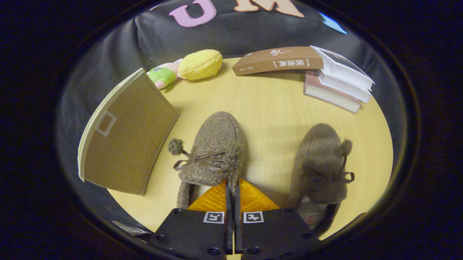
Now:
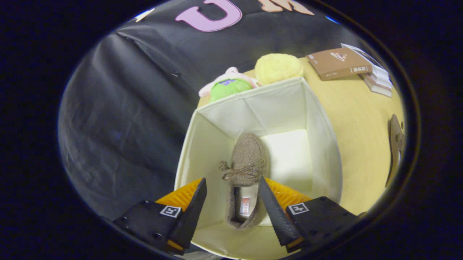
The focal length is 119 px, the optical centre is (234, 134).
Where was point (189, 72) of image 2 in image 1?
[159, 57]
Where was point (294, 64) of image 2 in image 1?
[201, 58]
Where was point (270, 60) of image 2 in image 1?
[190, 55]
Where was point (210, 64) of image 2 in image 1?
[175, 53]
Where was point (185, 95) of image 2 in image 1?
hidden
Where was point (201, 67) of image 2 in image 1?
[168, 55]
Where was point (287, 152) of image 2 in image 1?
hidden
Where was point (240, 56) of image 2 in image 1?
hidden
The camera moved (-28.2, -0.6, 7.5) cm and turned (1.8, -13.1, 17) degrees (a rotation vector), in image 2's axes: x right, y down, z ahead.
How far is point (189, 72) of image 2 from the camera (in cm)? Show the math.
In image 1: (159, 57)
Lens distortion: too large to triangulate
Estimated depth: about 60.9 cm
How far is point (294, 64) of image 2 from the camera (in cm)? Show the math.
In image 1: (201, 58)
Lens distortion: too large to triangulate
Estimated depth: about 24.9 cm
